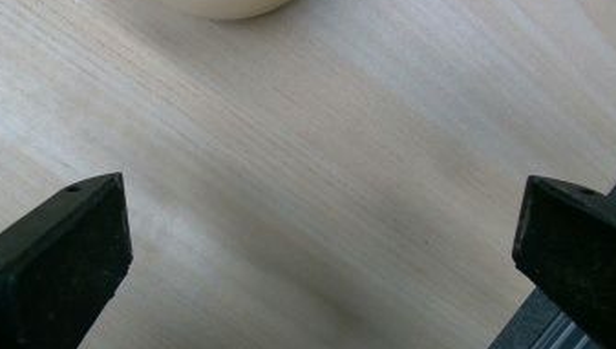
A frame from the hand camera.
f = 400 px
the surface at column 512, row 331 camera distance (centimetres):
14.1
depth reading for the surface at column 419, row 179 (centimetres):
13.0
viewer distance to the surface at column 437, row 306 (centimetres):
13.7
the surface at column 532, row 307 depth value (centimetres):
14.1
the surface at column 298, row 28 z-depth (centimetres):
12.0
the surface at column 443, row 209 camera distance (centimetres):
13.2
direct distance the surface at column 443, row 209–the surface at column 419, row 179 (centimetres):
1.3
